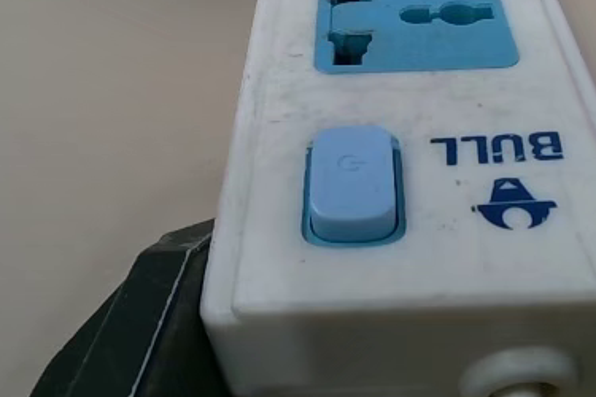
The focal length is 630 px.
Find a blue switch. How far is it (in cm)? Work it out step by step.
Position in the image: (348, 185)
Edges: (309, 185), (396, 185)
Apparent span = 396 - 309 = 87 px
Physical span: about 1.0 cm
Depth = focal length * physical span / apparent span = 630 * 1.0 / 87 = 7.2 cm
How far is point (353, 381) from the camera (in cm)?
7.7
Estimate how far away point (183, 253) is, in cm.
7.8
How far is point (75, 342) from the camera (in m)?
0.06
